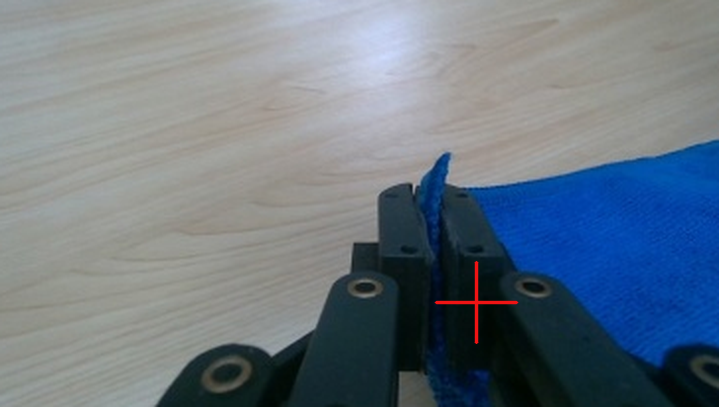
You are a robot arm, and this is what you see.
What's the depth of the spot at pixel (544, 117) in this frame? 8.5in
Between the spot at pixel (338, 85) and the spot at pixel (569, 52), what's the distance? 5.7in
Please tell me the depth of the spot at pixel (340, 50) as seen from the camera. 9.5in
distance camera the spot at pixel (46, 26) 9.5in
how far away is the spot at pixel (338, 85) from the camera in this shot 8.8in
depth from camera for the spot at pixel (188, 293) 6.0in
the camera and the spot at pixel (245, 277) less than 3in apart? no
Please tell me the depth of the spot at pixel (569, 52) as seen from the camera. 9.9in
